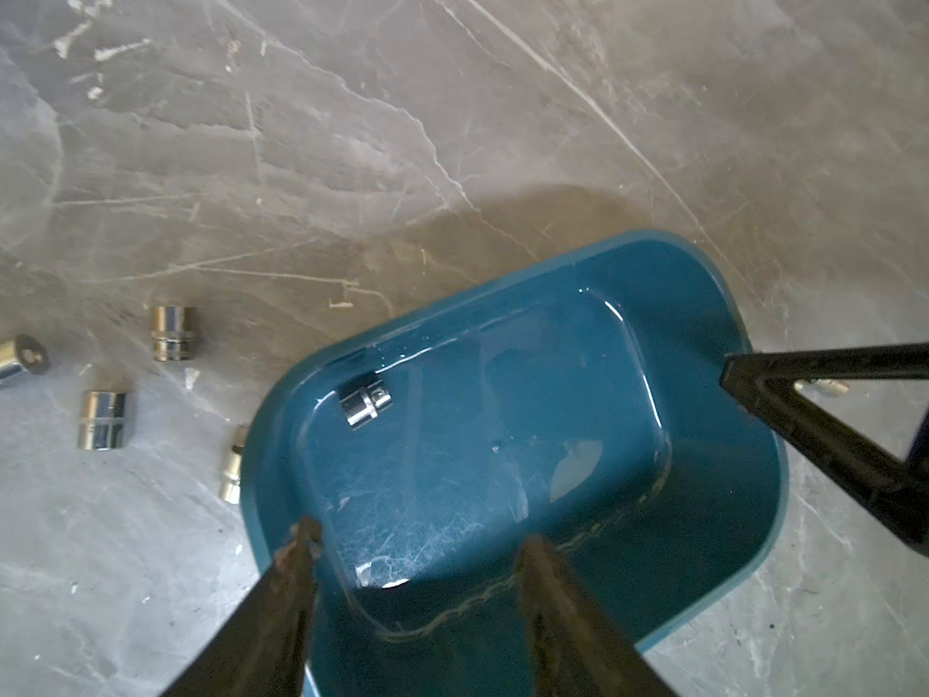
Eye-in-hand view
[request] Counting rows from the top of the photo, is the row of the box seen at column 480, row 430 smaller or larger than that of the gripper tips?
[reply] Smaller
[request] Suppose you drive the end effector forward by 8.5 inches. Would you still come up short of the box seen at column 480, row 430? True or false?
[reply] False
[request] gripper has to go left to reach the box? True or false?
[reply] False
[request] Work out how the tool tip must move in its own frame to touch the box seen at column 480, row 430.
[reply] Right 1.6 inches / down 2.3 inches / forward 4.6 inches
